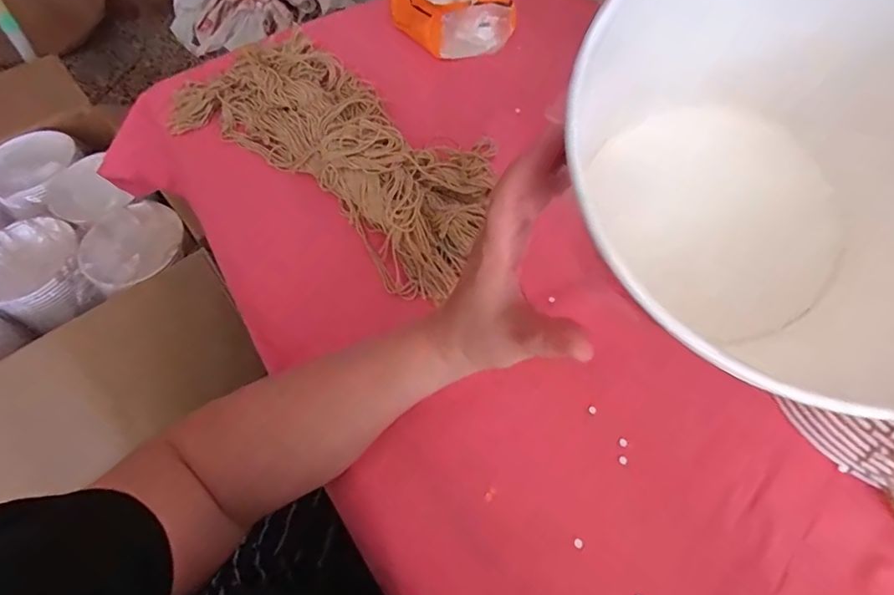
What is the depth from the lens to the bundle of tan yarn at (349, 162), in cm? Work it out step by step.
Edge pixels: (184, 83), (470, 252)
Real size across the view ≈ 33.1 cm
Size in the image = √((470 - 184)² + (252 - 83)²) = 332 px
Focal length ≈ 490 px
Distance = focal length × real size / size in the image = 490 × 33.1 / 332 = 48.9 cm
